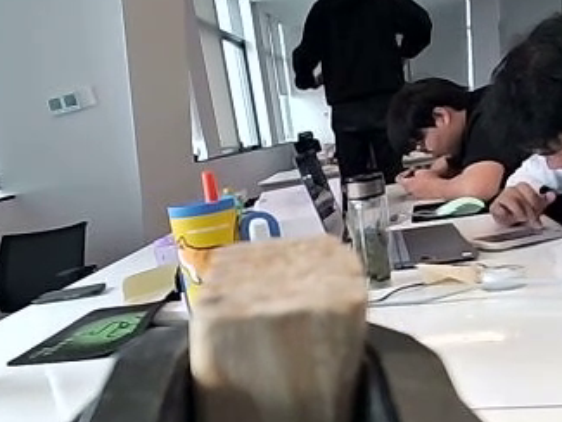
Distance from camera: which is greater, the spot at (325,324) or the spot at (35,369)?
spot at (35,369)
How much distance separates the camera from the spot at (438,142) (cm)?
169.9
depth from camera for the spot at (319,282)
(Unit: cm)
7.6
